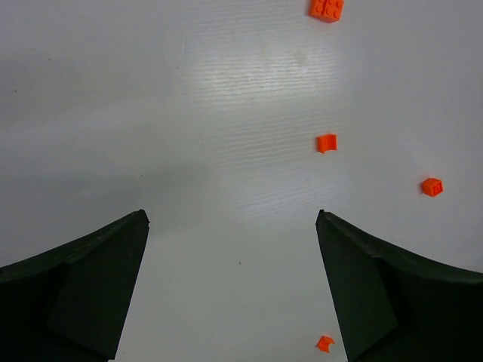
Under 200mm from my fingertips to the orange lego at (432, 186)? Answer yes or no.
no

